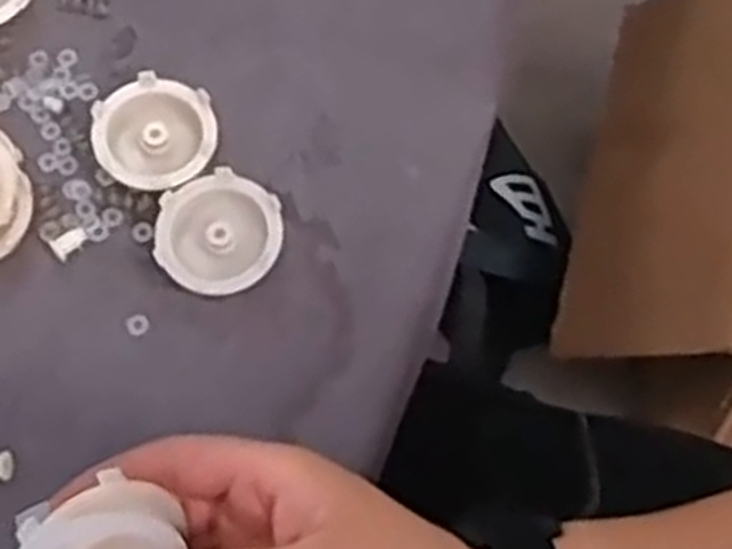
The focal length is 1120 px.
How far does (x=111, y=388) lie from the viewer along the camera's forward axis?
0.482m

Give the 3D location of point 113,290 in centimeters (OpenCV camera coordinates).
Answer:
(-11.2, 0.7, 49.6)

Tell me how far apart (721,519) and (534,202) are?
752 mm

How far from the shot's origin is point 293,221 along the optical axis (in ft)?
1.650

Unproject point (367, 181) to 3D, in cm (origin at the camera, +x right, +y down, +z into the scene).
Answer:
(0.0, -4.3, 51.1)

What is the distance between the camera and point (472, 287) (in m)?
0.955

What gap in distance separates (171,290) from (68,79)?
0.119 meters

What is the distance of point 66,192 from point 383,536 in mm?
246

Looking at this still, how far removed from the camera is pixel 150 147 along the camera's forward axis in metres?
0.507

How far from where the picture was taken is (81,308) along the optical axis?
494mm

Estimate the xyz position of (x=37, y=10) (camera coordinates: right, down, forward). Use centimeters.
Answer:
(-15.9, -12.8, 53.6)

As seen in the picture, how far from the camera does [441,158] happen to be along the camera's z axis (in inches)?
20.15

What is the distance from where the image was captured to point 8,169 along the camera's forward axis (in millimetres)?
491

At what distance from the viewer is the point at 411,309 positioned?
1.652ft

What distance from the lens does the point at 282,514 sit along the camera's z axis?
1.131 ft

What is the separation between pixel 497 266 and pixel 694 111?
0.214m
